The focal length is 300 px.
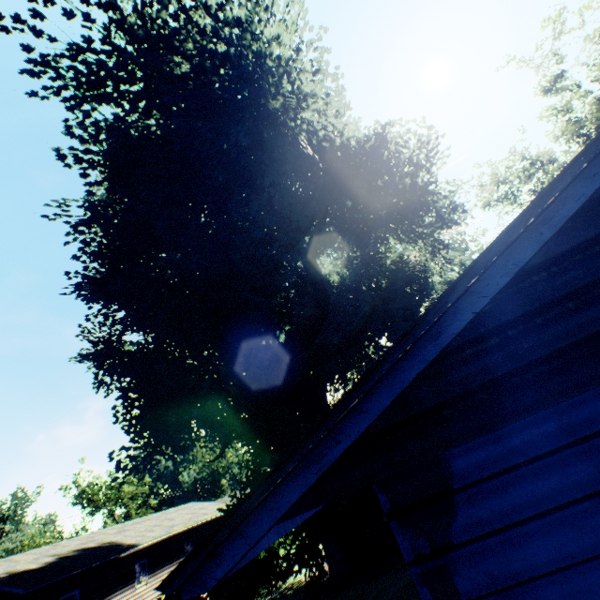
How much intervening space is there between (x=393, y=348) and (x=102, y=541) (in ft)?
98.4

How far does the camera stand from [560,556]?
1.67m

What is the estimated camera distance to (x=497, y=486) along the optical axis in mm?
1876

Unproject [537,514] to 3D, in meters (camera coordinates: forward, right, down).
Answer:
(1.77, 1.40, 1.26)

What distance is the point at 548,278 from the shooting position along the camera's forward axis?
2.22 meters

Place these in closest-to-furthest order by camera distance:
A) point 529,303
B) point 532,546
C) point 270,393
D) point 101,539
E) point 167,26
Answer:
point 532,546 → point 529,303 → point 167,26 → point 270,393 → point 101,539

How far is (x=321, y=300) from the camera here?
15.4m

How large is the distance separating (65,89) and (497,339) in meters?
12.6

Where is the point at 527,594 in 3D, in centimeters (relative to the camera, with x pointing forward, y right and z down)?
(166, 126, 163)

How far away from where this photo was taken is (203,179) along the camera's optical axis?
12148mm

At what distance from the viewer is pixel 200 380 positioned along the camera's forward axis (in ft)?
60.4

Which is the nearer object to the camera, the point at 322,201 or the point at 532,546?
the point at 532,546

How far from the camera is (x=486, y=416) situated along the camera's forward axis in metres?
2.03

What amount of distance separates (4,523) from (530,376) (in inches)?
4431

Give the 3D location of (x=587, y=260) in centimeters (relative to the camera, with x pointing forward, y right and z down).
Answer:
(218, 209, -29)

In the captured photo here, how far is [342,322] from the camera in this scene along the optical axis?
22172 mm

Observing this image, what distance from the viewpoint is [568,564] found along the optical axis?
1.65m

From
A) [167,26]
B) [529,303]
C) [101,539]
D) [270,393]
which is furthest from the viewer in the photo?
[101,539]

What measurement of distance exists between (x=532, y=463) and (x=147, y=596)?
29495mm

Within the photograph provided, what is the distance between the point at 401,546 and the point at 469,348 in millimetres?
1394

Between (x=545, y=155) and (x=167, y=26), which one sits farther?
(x=545, y=155)

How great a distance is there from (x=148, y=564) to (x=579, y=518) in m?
29.7

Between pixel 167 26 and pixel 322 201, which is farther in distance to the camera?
pixel 322 201
